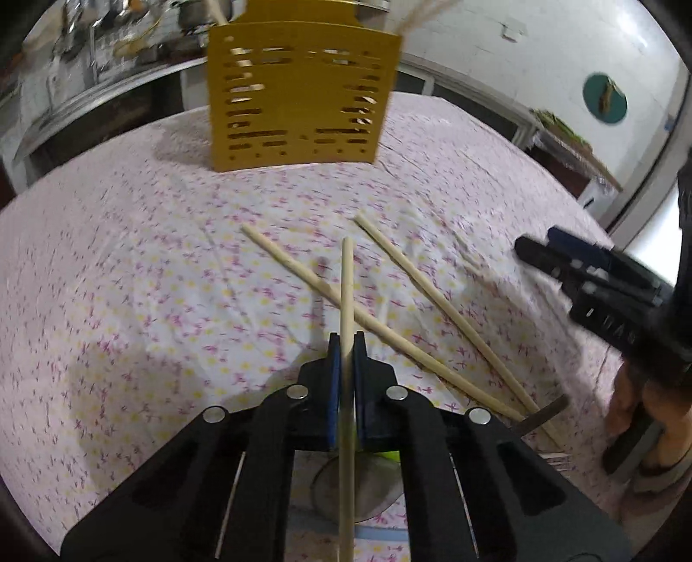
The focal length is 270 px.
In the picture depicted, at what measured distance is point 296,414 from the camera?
0.066 m

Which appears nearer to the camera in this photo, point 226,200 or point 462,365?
point 462,365

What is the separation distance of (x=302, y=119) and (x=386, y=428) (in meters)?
0.215

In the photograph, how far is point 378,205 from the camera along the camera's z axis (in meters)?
0.203

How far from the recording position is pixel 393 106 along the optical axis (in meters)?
0.362

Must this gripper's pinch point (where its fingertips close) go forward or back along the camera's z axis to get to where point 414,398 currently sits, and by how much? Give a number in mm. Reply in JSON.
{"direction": "back", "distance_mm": 61}

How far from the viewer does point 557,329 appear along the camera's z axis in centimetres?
16.1

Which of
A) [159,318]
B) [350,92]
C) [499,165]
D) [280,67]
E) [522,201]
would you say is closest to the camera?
[159,318]

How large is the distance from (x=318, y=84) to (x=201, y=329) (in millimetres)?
190

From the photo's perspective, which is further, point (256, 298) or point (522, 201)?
point (522, 201)

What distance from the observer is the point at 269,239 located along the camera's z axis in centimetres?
16.5

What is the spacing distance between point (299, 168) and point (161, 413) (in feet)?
0.675

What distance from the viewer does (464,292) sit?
167mm

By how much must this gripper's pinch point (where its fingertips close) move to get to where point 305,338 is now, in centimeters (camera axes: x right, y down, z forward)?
(-2.0, -0.3, 0.1)

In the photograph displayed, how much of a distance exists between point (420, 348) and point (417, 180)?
0.534ft

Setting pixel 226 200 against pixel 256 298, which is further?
pixel 226 200

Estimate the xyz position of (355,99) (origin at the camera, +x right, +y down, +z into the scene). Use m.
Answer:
(0.008, -0.146, 0.188)

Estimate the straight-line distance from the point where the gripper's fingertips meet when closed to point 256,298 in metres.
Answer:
0.054

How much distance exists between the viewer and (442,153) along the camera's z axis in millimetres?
285

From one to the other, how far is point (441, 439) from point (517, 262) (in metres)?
0.197

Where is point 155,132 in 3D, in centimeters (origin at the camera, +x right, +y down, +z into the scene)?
(-23.5, -17.7, 23.3)

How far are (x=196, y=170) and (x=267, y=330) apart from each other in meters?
0.165

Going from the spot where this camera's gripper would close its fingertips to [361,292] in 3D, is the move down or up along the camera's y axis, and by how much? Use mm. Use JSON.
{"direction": "up", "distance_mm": 25}

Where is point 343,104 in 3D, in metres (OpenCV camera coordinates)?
(-0.002, -0.141, 0.188)

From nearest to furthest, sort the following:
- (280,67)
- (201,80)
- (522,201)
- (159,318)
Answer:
(159,318), (280,67), (522,201), (201,80)

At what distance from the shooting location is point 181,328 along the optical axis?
0.120 meters

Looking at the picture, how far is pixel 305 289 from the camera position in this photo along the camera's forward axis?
0.149 m
